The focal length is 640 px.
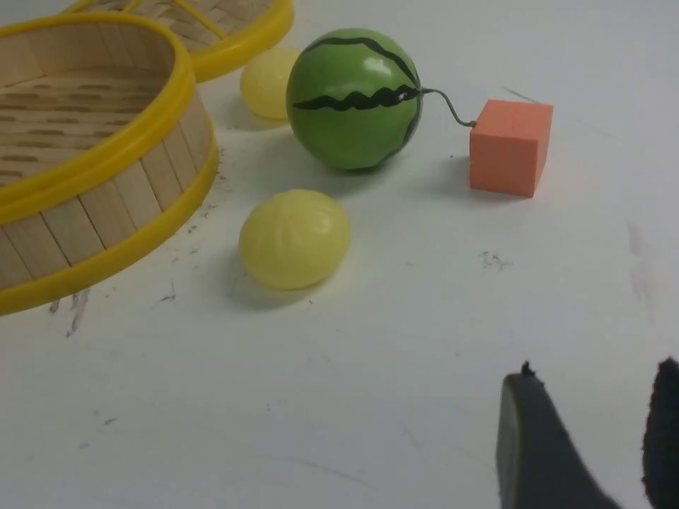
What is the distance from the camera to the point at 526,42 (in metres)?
0.462

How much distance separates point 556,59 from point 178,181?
265 mm

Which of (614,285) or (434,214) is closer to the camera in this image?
(614,285)

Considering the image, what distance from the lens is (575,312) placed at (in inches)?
10.97

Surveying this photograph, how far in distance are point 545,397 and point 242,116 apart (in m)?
0.377

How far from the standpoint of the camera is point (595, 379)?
0.252 metres

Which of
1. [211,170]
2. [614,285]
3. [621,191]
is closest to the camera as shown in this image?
[614,285]

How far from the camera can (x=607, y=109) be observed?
15.16 inches

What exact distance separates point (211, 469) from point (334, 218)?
124 millimetres

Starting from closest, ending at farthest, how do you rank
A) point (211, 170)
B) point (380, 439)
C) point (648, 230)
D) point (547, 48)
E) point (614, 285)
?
point (380, 439), point (614, 285), point (648, 230), point (211, 170), point (547, 48)

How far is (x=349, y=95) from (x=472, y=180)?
81mm

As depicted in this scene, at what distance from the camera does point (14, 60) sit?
452mm

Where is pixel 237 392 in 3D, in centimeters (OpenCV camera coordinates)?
(-4.4, 5.9, 27.4)

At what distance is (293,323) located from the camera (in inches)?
11.74

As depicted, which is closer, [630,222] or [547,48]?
[630,222]

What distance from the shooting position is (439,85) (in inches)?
17.18

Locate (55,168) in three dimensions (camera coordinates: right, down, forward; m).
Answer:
(-0.133, -0.040, 0.303)

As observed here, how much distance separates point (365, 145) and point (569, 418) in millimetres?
172

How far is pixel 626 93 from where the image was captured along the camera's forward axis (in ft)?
1.296

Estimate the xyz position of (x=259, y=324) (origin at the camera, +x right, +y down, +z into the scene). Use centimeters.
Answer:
(-3.7, 3.3, 30.1)

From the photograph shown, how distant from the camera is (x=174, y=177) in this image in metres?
0.350

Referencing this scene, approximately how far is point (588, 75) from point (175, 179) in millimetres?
268

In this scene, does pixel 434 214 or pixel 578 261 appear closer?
pixel 578 261
